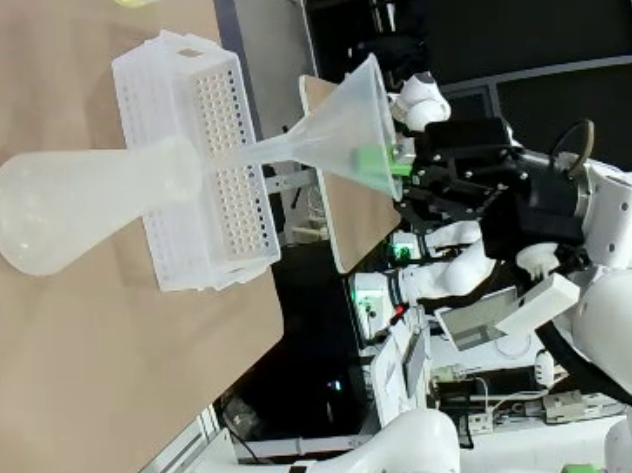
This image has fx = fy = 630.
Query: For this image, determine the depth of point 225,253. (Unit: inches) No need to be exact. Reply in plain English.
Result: Maybe 34 inches.
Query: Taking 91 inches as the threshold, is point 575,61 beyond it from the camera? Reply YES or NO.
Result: YES
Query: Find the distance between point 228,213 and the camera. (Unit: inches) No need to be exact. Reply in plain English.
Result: Roughly 34 inches.
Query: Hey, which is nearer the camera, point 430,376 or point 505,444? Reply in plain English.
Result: Point 430,376.
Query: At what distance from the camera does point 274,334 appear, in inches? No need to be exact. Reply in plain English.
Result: I'd say 38 inches.
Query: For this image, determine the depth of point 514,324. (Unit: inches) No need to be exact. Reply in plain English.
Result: 18 inches or so.
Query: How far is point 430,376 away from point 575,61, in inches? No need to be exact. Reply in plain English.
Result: Around 119 inches, point to point.
